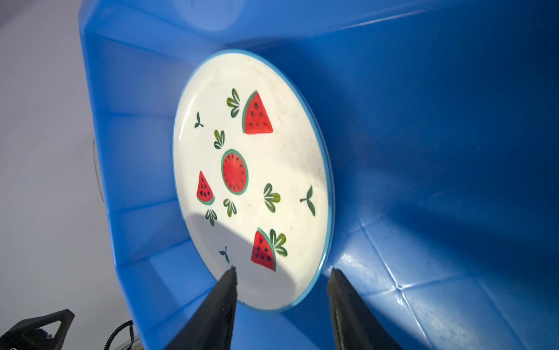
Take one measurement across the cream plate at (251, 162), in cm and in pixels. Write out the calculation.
True size ≈ 19.1 cm
Opposite edges: (231, 50), (276, 310)
Size in the image = √((276 - 231)² + (310 - 50)²) = 264 px
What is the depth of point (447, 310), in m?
0.097
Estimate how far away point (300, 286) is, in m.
0.141
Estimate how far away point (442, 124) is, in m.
0.090
